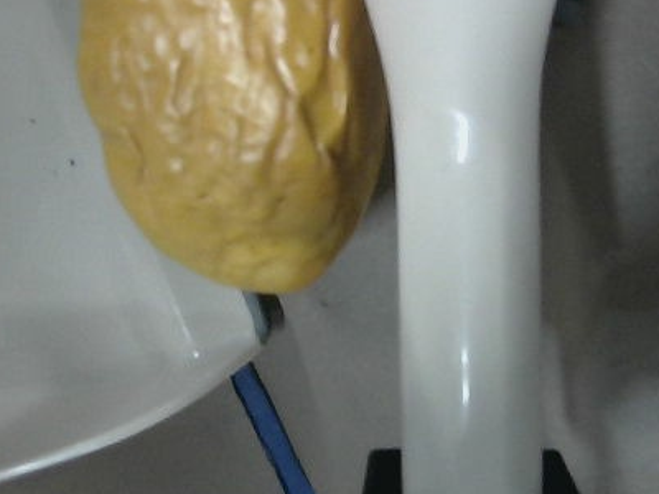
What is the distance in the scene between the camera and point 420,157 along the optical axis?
12.0 centimetres

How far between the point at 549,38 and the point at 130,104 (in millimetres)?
85

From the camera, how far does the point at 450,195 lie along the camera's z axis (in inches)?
4.65

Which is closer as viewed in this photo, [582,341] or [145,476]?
[582,341]

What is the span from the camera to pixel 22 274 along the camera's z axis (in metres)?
0.228

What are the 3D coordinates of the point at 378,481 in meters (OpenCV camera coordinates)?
(0.009, 0.043, 0.142)

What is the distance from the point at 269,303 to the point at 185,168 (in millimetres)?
62

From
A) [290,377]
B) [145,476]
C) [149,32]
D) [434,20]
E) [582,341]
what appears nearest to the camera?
[434,20]

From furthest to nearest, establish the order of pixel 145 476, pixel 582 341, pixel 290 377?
pixel 145 476 → pixel 290 377 → pixel 582 341

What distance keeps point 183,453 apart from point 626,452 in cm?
11.9

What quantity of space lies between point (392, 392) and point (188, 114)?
0.089m

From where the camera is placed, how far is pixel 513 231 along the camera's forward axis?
0.388 ft

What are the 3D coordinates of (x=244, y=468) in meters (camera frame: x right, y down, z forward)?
(-0.023, 0.060, 0.212)

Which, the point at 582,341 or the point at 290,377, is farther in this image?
the point at 290,377

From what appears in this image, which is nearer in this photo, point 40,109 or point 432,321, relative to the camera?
point 432,321

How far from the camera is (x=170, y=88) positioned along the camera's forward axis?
0.466 feet

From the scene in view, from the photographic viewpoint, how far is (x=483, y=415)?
0.120 m

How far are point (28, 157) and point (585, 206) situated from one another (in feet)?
0.484

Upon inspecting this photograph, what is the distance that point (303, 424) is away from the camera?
20.3 cm

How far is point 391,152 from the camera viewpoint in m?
0.171

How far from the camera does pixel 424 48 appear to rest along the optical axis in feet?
0.384

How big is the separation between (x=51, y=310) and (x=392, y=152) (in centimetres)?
11.5

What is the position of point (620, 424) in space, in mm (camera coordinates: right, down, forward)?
(64, 39, 166)
